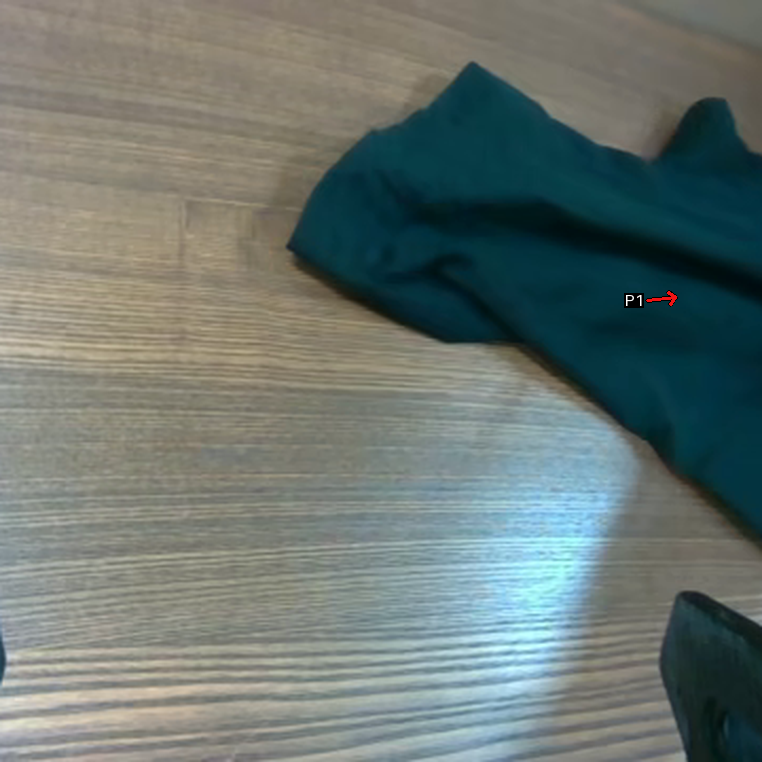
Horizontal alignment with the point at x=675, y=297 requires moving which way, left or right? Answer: right
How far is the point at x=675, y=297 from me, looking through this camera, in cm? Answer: 46.1
